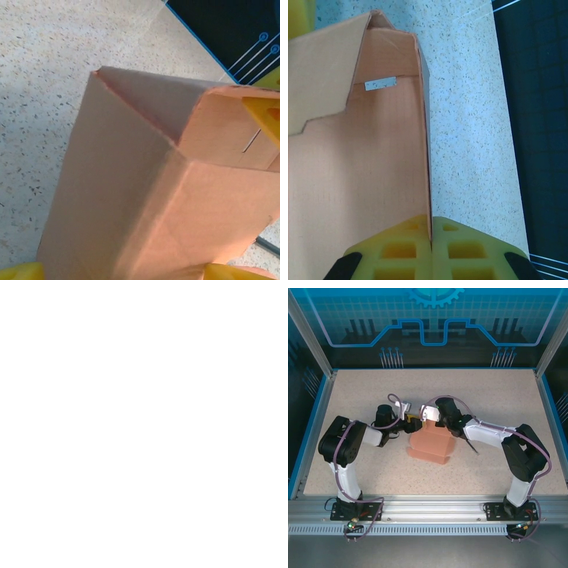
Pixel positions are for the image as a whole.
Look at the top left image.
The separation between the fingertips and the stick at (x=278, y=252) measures 0.27 metres.
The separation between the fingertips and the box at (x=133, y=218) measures 0.03 metres.
